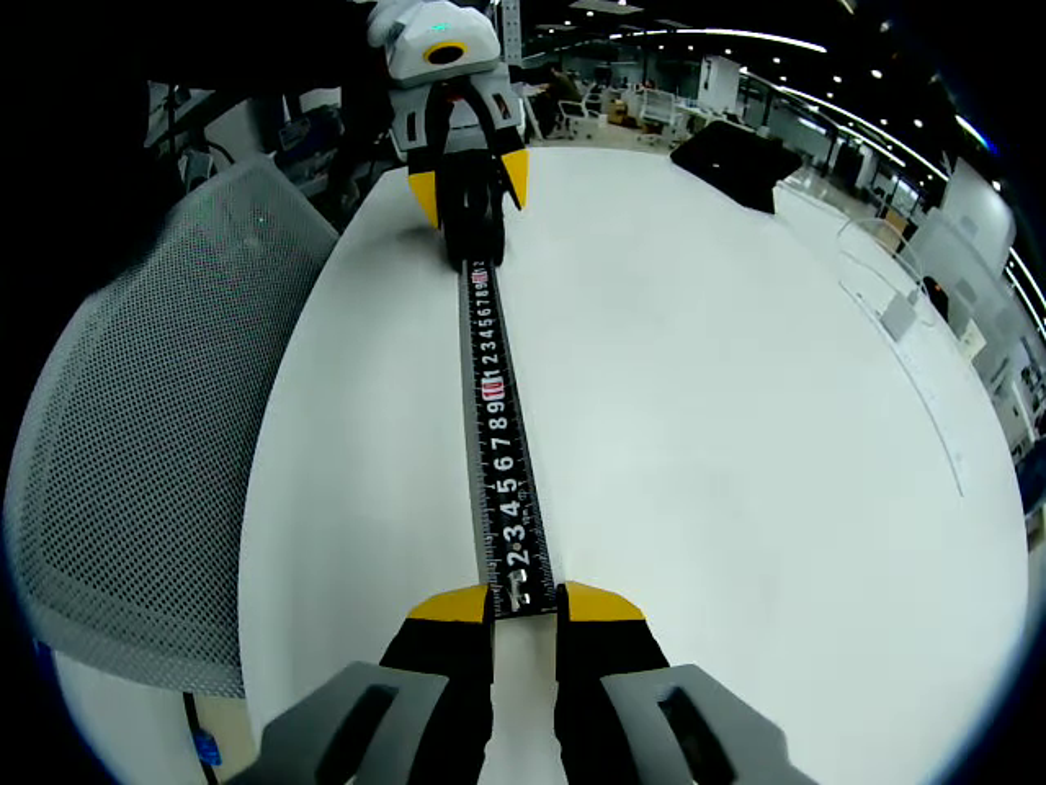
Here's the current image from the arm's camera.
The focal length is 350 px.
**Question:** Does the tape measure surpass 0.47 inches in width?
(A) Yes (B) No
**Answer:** A

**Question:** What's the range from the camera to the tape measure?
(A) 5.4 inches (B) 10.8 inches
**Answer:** A

